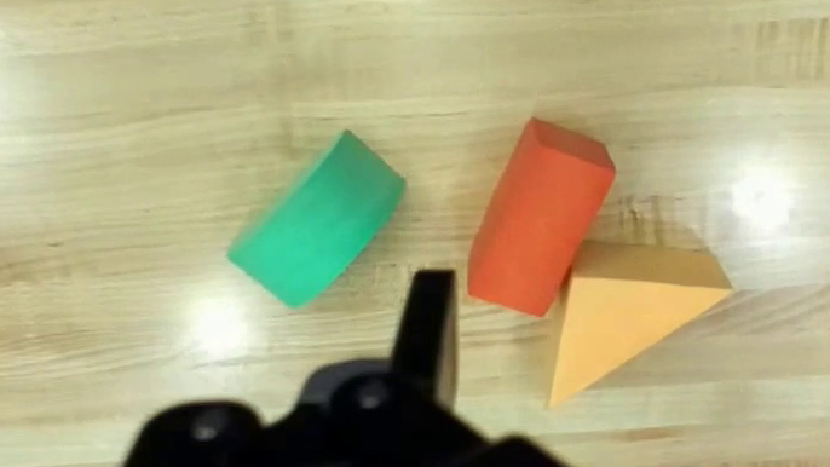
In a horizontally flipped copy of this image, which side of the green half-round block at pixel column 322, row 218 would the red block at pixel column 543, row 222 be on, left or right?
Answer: Left
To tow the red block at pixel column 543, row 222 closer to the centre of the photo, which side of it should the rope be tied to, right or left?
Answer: Left
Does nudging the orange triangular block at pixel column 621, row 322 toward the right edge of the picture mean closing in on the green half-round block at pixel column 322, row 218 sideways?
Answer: No
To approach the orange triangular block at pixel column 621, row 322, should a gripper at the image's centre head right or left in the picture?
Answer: Right
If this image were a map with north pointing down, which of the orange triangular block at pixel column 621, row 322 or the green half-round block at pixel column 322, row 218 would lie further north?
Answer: The orange triangular block
